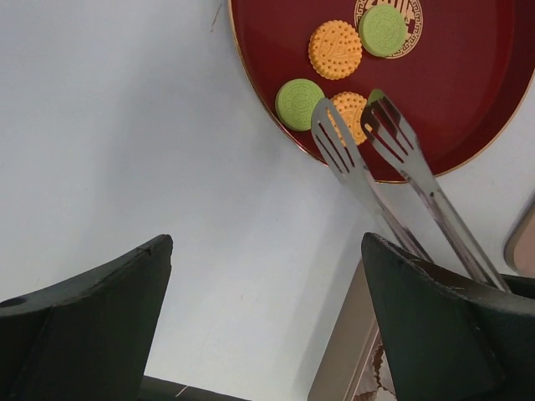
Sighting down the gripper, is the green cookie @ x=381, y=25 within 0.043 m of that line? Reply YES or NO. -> NO.
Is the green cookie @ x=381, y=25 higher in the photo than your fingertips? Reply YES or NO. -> YES.
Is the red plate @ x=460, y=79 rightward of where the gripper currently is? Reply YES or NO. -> YES.
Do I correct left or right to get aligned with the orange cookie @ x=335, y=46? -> I'd say right.
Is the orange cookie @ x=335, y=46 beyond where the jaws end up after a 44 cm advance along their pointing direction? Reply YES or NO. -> NO.
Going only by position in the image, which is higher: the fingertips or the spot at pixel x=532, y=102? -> In the image, the spot at pixel x=532, y=102 appears higher than the fingertips.
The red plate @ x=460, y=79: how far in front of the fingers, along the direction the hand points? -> Roughly 216 mm ahead of the tips.
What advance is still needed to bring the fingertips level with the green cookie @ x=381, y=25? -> About 225 mm, forward only.
